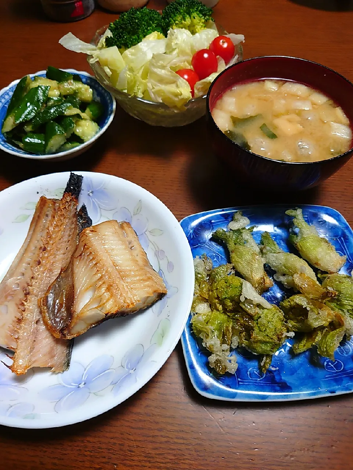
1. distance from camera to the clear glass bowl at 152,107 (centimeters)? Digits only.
40.0
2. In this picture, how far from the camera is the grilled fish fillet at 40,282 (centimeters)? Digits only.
33.4
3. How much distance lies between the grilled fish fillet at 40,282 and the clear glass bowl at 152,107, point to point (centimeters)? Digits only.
19.3
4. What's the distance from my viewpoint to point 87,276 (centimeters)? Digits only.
31.3
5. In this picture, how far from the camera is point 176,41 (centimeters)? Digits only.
45.4
